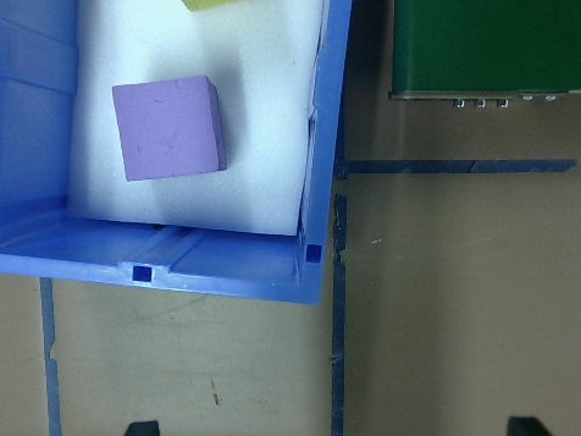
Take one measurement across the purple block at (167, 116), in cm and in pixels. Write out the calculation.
True size ≈ 5.9 cm
Opposite edges: (163, 81), (175, 177)
Size in the image = √((175 - 163)² + (177 - 81)²) = 97 px
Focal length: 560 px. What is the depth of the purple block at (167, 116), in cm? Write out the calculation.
Depth = focal length × true size / size in the image = 560 × 5.9 / 97 = 34.1 cm
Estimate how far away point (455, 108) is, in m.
0.432
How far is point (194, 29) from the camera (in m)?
0.396
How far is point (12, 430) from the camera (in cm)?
48.7
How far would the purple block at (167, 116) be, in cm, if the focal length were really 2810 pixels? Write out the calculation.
Depth = focal length × true size / size in the image = 2810 × 5.9 / 97 = 170.9 cm
